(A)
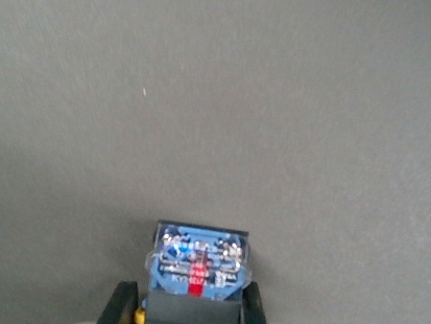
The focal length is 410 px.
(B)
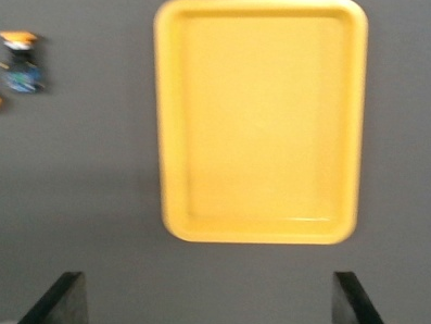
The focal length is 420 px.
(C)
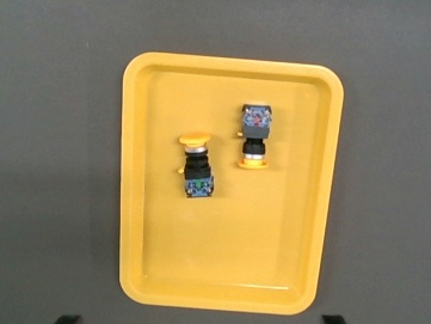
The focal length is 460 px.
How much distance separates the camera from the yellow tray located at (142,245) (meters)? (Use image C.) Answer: 0.633
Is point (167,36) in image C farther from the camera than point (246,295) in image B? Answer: Nope
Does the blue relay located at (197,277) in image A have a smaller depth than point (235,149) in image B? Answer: Yep
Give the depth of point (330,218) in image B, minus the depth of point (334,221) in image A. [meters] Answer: 0.430
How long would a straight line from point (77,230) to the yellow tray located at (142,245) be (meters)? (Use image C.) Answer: 0.093
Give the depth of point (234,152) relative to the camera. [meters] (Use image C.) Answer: 0.601
